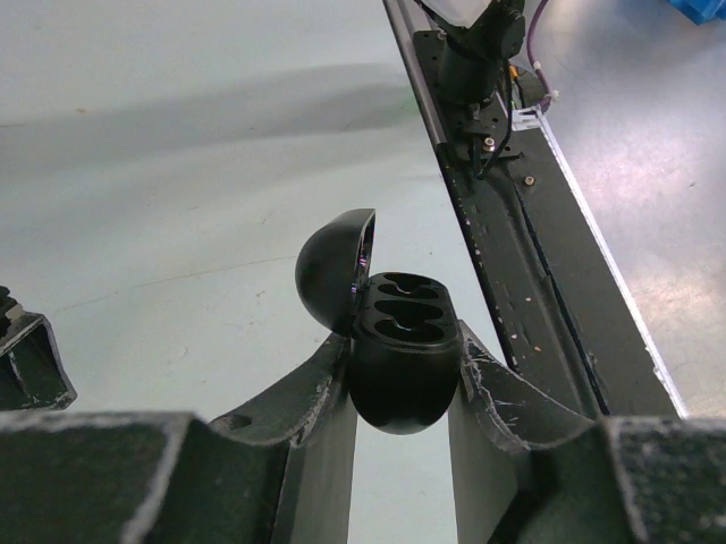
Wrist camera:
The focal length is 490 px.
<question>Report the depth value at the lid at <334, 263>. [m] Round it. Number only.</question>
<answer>0.12</answer>
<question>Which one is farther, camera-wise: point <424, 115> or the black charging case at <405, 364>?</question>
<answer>point <424, 115></answer>
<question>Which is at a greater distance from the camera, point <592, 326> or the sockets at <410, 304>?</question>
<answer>point <592, 326></answer>
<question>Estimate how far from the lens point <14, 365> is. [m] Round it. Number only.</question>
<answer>0.29</answer>
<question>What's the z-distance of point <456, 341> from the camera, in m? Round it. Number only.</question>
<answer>0.11</answer>
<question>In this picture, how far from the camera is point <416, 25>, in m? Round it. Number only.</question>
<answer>0.59</answer>
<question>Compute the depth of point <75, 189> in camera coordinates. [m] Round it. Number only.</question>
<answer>0.45</answer>
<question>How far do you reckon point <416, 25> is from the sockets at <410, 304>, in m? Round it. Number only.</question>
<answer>0.56</answer>
